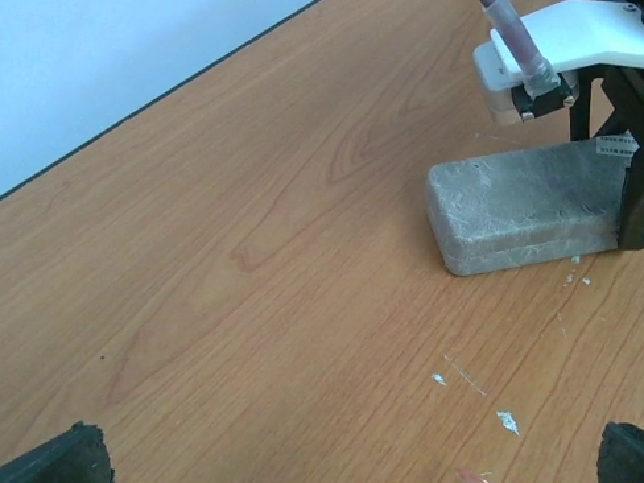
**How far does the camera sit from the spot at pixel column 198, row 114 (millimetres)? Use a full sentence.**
Along the camera's viewing axis, the spot at pixel column 198, row 114 is 446 millimetres out.

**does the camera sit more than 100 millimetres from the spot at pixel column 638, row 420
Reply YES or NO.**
YES

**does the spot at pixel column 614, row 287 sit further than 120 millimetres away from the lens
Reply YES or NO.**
YES

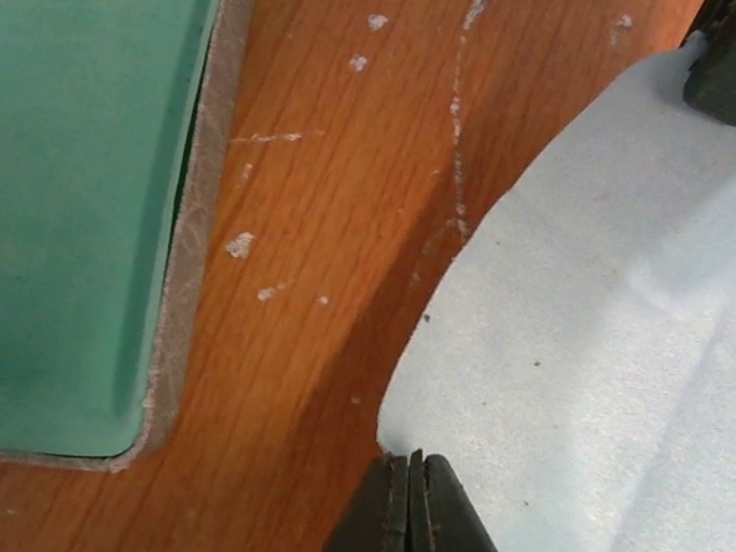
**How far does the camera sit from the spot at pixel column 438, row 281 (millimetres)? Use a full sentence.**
Along the camera's viewing axis, the spot at pixel column 438, row 281 is 129 millimetres out.

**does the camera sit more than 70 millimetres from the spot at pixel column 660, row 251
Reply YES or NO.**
YES

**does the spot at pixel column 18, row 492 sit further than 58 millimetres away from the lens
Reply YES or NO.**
YES

